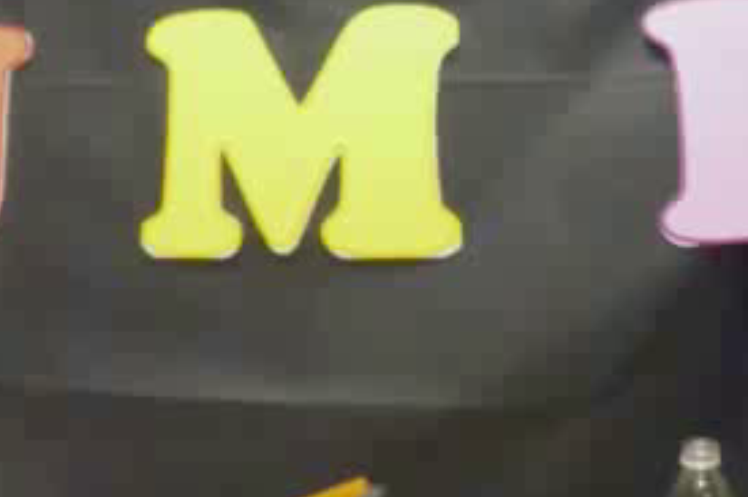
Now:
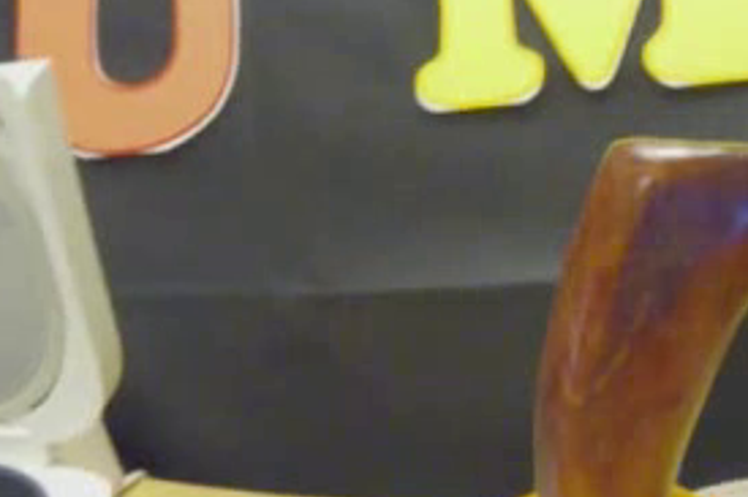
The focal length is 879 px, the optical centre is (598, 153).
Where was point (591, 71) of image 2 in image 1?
[279, 239]
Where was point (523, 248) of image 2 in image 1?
[219, 373]
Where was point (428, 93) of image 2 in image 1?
[150, 241]
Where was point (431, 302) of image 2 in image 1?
[141, 407]
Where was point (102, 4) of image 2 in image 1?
out of view
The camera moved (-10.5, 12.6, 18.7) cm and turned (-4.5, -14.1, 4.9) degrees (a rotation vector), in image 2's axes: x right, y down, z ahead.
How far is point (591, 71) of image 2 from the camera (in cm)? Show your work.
Same point in image 1: (279, 239)
Lens distortion: too large to triangulate
Estimated depth ≈ 75.3 cm
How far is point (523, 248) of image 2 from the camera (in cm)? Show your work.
Same point in image 1: (219, 373)
Lens distortion: too large to triangulate
Estimated depth ≈ 75.2 cm
